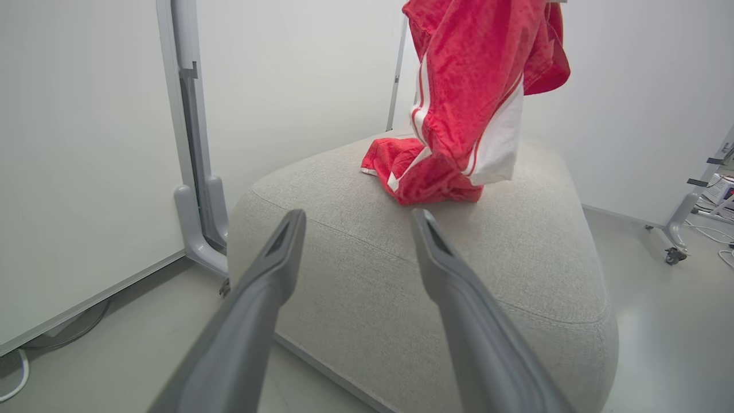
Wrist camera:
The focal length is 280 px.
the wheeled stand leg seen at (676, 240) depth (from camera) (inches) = 41.6
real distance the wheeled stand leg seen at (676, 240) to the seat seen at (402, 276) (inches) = 55.7
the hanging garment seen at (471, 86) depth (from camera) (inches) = 9.3
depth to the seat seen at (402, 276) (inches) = 12.5
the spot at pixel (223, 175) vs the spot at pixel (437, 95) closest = spot at pixel (437, 95)
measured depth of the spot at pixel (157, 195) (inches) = 22.7
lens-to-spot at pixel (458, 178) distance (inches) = 13.6
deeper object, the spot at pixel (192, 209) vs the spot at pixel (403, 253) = spot at pixel (192, 209)
